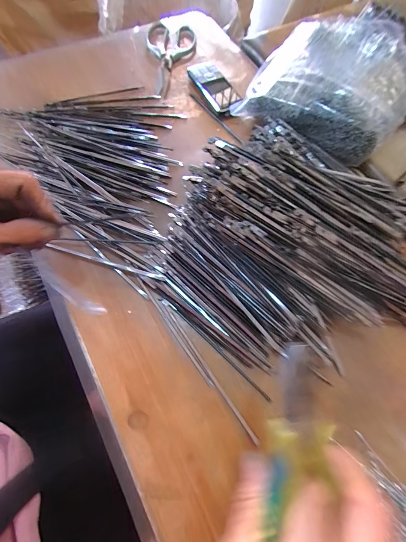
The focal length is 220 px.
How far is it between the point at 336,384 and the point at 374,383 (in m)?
0.047

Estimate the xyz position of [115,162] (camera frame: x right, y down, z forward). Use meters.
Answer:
(-0.133, -0.164, 0.340)

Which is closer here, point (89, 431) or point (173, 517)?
point (173, 517)

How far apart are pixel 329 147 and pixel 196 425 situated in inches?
17.07

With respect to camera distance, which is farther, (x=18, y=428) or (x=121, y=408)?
(x=18, y=428)

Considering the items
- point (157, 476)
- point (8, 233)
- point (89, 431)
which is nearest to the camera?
point (8, 233)

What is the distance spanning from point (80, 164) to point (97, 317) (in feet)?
0.746

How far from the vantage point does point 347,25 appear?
0.379 meters

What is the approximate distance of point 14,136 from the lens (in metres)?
0.345

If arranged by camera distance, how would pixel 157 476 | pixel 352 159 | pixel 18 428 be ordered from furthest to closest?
pixel 352 159 → pixel 18 428 → pixel 157 476

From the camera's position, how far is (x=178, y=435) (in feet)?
0.738

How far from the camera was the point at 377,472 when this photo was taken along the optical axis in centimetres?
18.0

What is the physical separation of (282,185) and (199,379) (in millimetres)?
223

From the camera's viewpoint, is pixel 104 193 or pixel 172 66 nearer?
pixel 104 193

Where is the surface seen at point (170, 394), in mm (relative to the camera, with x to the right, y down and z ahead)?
(-35, 134, 240)

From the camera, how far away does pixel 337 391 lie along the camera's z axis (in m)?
0.247

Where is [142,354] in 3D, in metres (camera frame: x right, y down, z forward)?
(-0.069, 0.095, 0.252)

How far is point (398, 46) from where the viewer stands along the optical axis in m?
0.347

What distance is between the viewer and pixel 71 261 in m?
0.283

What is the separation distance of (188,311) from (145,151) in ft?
0.848

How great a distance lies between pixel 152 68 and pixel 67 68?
18.6 centimetres

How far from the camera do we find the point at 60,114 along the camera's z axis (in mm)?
356

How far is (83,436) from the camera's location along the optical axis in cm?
29.3
